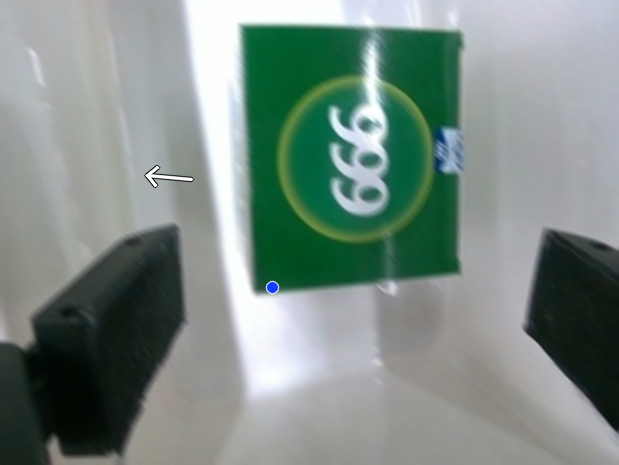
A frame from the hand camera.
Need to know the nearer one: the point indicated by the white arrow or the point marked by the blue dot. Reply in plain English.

Looks like the point marked by the blue dot.

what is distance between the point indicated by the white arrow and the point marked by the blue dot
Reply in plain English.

The distance is about 3.8 inches.

